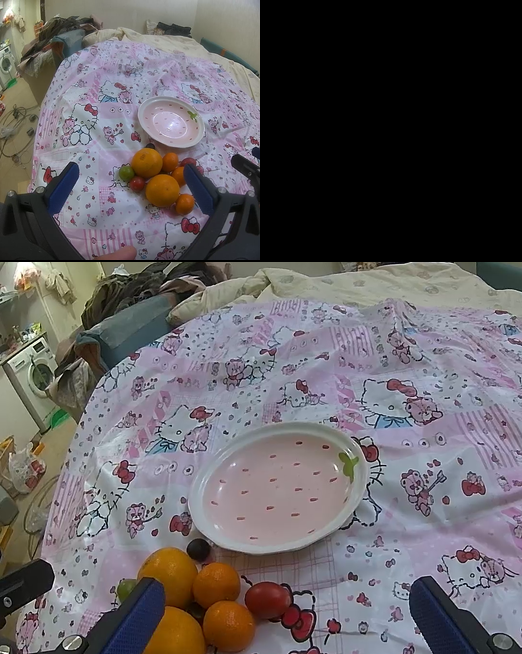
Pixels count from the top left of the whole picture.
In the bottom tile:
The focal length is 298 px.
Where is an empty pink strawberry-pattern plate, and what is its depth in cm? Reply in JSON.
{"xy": [278, 489], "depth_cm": 34.5}
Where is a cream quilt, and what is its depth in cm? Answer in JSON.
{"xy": [444, 286], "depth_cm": 82.2}
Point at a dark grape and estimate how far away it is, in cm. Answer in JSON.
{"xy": [198, 549], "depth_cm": 29.2}
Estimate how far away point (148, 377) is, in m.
0.539
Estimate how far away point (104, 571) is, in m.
0.282
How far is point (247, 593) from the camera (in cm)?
24.0
